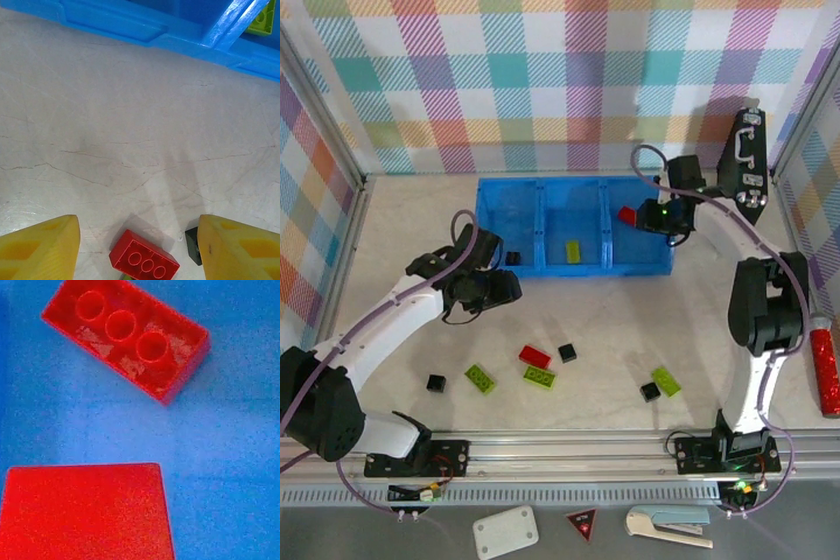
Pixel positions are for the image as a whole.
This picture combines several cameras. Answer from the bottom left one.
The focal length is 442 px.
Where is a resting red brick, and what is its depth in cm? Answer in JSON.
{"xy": [125, 328], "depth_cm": 17.8}
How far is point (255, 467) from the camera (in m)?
0.179
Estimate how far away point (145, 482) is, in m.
0.086
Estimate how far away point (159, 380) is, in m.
0.175
